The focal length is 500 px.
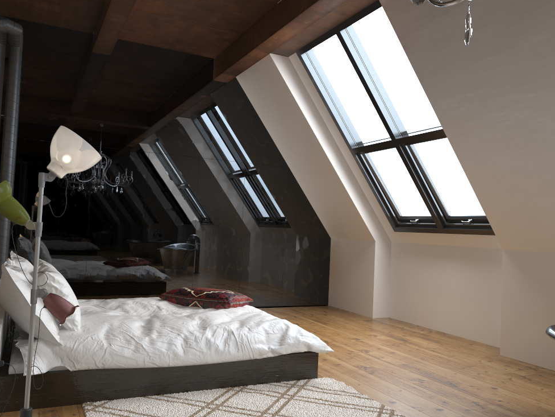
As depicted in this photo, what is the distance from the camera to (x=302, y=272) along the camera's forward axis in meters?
7.36

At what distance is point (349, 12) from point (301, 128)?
1880 millimetres

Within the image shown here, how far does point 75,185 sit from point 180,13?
2.35 metres

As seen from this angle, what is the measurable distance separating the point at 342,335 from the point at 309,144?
245 centimetres

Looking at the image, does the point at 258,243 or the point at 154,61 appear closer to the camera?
the point at 154,61

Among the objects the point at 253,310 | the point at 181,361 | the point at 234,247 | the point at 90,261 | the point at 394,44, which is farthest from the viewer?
the point at 234,247

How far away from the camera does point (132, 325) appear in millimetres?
3432

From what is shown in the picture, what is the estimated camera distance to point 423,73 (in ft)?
14.1

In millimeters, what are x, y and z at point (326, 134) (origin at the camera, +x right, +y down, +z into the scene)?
(620, -925, 6304)

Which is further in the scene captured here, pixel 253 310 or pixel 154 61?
pixel 154 61

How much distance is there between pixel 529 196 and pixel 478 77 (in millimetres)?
1108

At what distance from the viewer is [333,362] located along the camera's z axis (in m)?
4.25

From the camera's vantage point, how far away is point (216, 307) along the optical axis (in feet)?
14.2

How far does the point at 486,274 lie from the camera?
5290 mm

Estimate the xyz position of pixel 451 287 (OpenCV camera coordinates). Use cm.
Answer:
(198, 89, 571)

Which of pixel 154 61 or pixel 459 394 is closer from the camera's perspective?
pixel 459 394

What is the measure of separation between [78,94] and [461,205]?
15.1ft

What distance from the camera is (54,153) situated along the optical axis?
8.50 feet

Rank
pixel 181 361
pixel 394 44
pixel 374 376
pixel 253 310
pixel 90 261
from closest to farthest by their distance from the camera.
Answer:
pixel 181 361 < pixel 374 376 < pixel 253 310 < pixel 394 44 < pixel 90 261

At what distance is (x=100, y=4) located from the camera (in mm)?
5295

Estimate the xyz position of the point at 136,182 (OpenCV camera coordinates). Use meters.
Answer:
(-1.77, -0.33, 6.34)

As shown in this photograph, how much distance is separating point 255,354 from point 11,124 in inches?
155

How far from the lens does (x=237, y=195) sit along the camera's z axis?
273 inches
